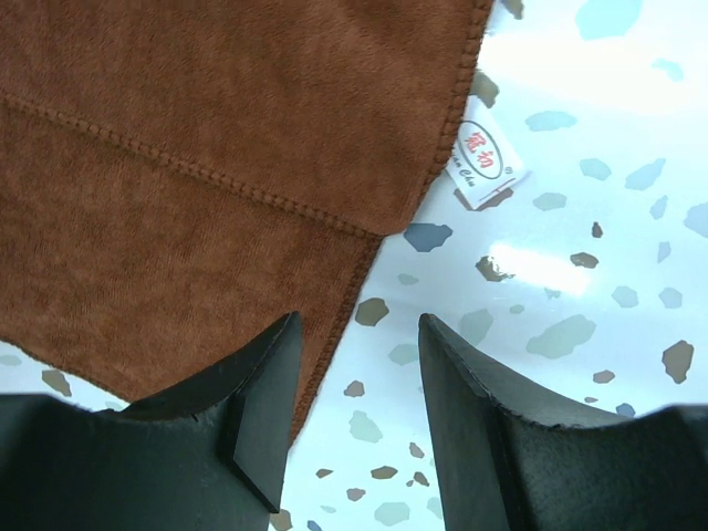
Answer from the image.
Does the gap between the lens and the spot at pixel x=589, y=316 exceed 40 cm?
no

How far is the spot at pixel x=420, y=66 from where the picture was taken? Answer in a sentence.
It's roughly 14.9 cm from the lens.

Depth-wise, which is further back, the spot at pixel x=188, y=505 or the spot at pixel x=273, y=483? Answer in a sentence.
My answer is the spot at pixel x=273, y=483.

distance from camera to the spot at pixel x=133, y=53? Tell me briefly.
Looks like 16.5 cm.

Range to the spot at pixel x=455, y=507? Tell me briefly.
Close to 9.1 cm.

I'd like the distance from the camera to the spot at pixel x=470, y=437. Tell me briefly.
About 7.8 cm from the camera.

